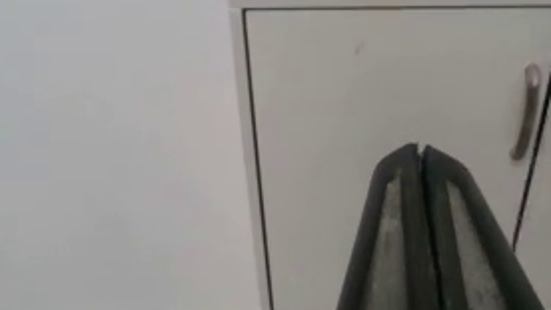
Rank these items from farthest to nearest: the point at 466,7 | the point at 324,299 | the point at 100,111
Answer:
1. the point at 100,111
2. the point at 324,299
3. the point at 466,7

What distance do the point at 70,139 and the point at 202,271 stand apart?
0.303 meters

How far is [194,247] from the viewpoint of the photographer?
1065 mm

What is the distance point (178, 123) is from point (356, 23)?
462mm

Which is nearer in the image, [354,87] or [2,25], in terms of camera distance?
[354,87]

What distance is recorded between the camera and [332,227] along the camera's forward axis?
631mm

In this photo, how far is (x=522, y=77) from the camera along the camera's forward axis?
53.9 centimetres

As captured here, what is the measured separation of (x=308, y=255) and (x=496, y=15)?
29.1 centimetres

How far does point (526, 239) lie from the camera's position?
0.640 meters

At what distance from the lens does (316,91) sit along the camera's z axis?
0.541m

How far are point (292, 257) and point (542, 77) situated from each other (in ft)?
0.955

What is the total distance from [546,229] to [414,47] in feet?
0.861

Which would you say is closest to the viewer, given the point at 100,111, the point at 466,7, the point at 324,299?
the point at 466,7

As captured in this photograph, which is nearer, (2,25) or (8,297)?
(2,25)

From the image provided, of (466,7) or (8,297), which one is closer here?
(466,7)

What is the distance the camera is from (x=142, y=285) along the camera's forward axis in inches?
43.97

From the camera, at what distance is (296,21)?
504 millimetres

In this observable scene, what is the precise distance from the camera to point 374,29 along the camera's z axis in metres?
0.510

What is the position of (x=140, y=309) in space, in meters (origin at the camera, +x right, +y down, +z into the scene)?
(-0.225, 0.264, 1.151)

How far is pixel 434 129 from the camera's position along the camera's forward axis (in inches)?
22.29

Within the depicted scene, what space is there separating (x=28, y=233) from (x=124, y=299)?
0.191 meters

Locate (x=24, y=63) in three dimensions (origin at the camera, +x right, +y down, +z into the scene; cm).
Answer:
(-30.8, -11.3, 88.2)

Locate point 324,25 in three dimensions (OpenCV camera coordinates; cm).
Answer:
(3.9, -9.8, 50.7)
